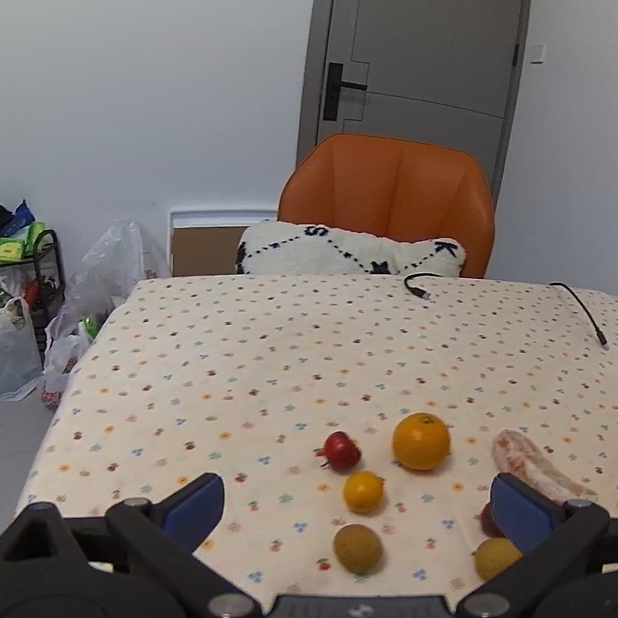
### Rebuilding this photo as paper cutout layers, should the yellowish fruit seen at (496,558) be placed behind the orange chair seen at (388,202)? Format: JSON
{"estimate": "no"}

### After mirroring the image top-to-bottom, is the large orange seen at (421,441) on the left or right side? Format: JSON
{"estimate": "right"}

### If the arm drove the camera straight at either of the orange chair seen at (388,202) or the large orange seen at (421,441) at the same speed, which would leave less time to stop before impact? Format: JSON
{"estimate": "the large orange"}

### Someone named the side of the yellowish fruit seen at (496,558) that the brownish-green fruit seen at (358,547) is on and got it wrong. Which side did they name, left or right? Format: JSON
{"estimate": "right"}

